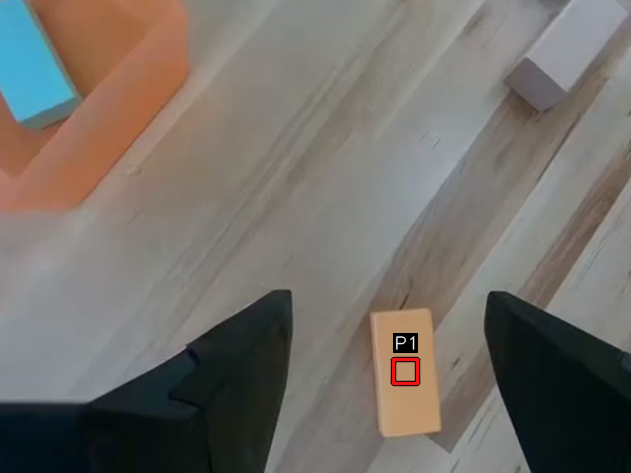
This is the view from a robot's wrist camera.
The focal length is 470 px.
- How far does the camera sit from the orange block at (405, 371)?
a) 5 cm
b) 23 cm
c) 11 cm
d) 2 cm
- b)
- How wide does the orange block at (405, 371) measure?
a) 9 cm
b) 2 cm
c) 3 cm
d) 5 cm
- c)
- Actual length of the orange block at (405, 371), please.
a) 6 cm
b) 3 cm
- a)
